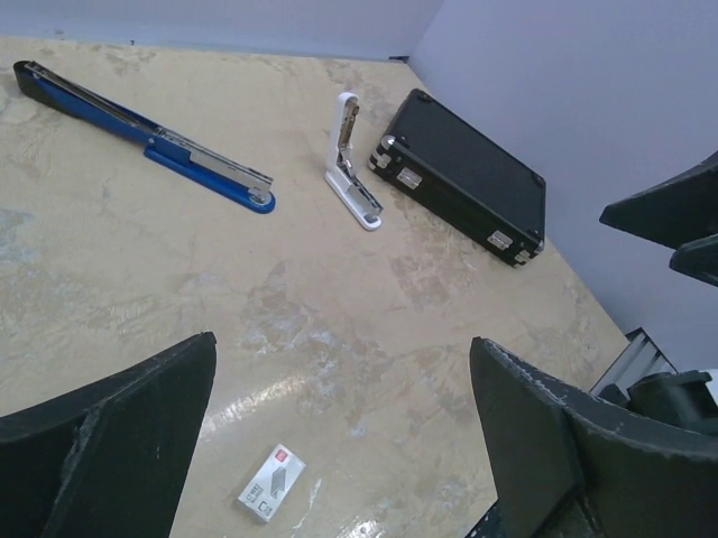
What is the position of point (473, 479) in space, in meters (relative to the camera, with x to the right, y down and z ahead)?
(0.114, 0.219, 0.461)

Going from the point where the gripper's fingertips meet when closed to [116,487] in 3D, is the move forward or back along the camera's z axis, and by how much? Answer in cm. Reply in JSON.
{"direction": "back", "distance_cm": 6.1}

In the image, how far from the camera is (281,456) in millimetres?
366

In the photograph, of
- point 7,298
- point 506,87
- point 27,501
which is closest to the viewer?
point 27,501

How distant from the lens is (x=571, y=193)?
796 millimetres

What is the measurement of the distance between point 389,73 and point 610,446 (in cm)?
90.7

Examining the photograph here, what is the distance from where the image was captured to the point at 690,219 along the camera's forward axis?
0.291m

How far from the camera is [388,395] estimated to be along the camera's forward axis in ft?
1.532

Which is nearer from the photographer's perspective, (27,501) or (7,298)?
(27,501)

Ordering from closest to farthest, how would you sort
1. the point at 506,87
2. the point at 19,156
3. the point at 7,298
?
the point at 7,298 → the point at 19,156 → the point at 506,87

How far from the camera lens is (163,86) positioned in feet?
1.813

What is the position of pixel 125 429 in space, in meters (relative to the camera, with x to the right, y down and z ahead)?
(-0.050, 0.033, 0.090)

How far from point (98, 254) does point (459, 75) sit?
0.772m

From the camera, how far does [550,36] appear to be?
0.755 m

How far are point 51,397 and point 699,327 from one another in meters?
0.882

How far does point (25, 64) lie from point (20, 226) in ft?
0.612

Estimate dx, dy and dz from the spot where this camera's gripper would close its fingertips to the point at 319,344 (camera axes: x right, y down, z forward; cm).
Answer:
(-4.1, 5.1, 31.1)

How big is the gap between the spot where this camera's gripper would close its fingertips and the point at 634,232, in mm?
250

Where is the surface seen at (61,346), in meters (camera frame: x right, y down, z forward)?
(-0.243, 0.059, 0.345)

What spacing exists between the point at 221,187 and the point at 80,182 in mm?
138

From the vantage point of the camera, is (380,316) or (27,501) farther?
(380,316)

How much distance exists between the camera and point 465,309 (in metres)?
0.596

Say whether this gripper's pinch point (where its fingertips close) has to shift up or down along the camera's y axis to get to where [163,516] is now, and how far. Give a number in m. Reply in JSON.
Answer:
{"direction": "down", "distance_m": 0.037}

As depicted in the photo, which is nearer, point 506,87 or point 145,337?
point 145,337

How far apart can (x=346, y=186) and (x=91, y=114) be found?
300 millimetres

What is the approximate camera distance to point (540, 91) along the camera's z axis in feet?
2.590

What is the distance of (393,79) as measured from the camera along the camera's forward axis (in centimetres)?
86.4
